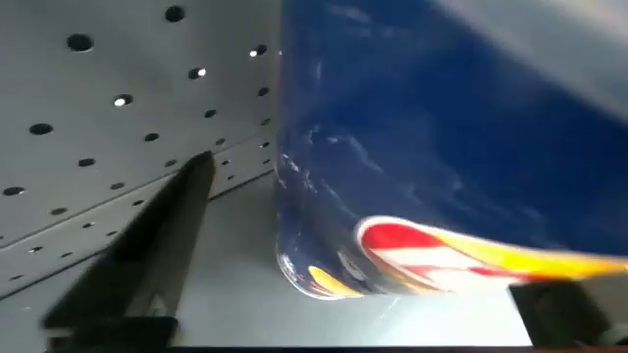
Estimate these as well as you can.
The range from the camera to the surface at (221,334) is 17.5 cm.
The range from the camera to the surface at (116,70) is 9.0 cm.
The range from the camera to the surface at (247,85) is 12.7 cm.
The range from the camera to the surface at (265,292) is 18.6 cm.
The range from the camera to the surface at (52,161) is 10.6 cm.
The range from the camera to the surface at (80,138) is 10.4 cm.
